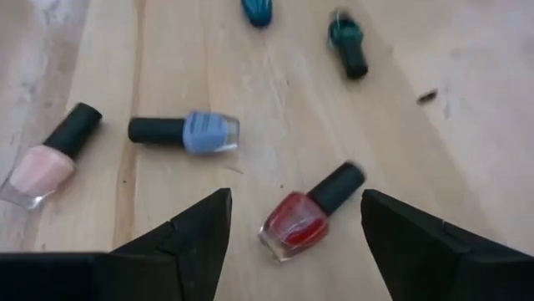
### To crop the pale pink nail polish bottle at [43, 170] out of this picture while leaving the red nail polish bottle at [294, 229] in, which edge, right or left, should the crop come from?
left

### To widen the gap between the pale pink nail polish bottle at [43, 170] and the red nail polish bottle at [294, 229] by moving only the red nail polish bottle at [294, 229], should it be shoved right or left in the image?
right

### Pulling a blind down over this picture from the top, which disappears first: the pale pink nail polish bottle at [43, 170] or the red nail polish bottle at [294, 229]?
the pale pink nail polish bottle

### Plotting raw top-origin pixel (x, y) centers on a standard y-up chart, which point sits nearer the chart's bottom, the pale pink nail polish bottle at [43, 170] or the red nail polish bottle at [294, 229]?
the pale pink nail polish bottle

